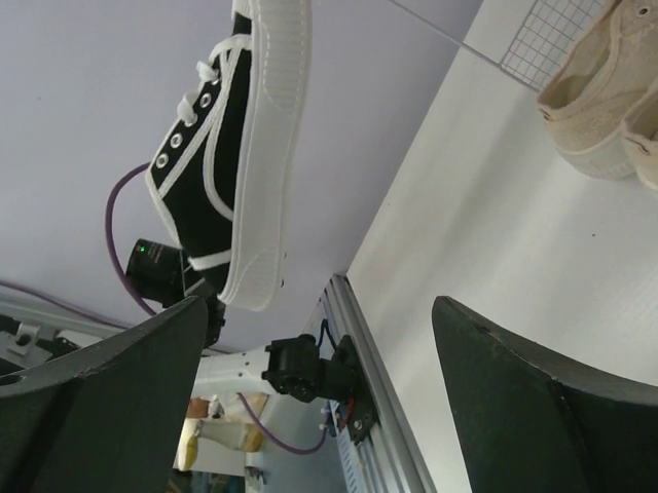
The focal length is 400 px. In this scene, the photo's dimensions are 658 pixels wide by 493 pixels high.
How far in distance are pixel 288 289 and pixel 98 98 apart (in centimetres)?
53.4

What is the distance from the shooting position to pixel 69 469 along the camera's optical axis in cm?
6.9

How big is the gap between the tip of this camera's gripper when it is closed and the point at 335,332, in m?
0.674

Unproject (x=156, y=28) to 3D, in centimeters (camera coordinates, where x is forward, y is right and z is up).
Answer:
(66.6, -28.8, 37.1)

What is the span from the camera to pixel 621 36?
28.5cm

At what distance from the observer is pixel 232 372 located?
628 millimetres

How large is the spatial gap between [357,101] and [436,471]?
63.5 centimetres

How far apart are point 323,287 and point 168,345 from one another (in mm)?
850

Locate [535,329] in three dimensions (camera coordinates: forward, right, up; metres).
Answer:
(0.384, 0.198, -0.076)

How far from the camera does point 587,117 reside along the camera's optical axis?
0.990 feet

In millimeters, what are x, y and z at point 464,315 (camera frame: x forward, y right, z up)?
(118, 40, -19)

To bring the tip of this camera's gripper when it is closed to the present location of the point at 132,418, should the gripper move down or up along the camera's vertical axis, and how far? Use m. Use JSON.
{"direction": "down", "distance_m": 0.018}

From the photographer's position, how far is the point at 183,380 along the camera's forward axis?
12.2cm

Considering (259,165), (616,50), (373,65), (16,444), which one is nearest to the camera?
(16,444)

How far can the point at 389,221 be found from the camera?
753 millimetres

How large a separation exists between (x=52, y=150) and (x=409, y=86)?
0.676 metres

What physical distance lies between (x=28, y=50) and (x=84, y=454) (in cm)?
82.0

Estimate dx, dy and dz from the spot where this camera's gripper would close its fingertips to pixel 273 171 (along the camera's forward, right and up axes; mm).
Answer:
(100, -30, 69)

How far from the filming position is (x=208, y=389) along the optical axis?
0.642 m

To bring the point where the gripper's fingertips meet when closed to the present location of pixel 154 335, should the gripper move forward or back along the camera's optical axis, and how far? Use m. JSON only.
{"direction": "back", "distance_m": 0.048}

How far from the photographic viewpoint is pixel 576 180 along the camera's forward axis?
0.393m

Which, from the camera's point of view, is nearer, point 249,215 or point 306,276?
point 249,215

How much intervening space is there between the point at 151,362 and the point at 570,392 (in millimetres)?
91

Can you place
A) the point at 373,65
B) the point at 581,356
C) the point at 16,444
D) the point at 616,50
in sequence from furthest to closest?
1. the point at 373,65
2. the point at 581,356
3. the point at 616,50
4. the point at 16,444

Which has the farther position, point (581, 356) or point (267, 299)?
point (581, 356)

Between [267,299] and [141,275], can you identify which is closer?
[267,299]

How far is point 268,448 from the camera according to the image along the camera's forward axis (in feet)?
3.125
